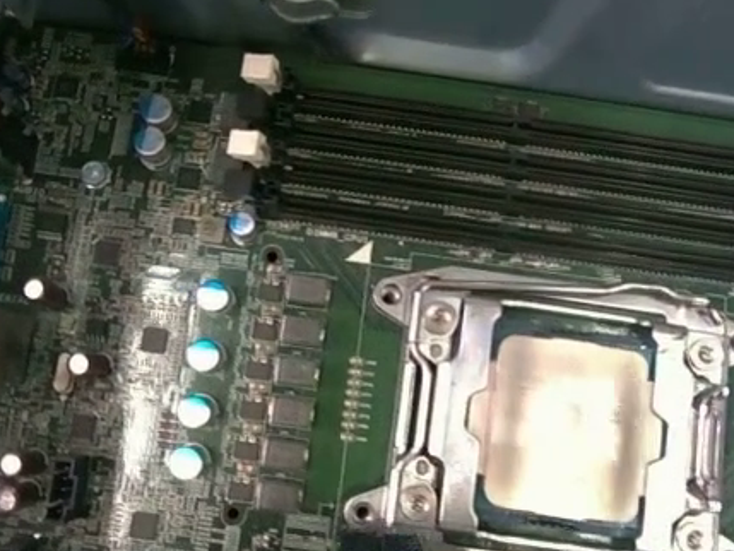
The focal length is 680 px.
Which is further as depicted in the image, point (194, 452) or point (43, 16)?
point (43, 16)

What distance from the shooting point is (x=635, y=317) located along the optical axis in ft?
0.592

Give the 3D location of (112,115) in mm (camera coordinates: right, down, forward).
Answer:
(-70, -44, 185)

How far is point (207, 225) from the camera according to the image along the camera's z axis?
178 millimetres

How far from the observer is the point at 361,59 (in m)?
0.193

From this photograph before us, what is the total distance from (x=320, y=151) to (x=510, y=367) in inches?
2.99

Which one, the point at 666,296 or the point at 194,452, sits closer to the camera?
the point at 194,452

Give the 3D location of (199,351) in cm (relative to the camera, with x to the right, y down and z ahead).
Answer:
(-4.2, 1.9, 16.6)

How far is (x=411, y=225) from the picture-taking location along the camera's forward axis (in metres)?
0.184

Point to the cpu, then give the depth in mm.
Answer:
(563, 433), 170 mm

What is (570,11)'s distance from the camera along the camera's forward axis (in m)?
0.163

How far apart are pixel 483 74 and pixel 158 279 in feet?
0.349

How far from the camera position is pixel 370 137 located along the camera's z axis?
7.29 inches

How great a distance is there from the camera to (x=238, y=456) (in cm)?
17.0

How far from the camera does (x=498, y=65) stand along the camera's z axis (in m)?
0.191

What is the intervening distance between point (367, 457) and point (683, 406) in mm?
82

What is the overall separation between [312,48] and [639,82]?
9.0 centimetres
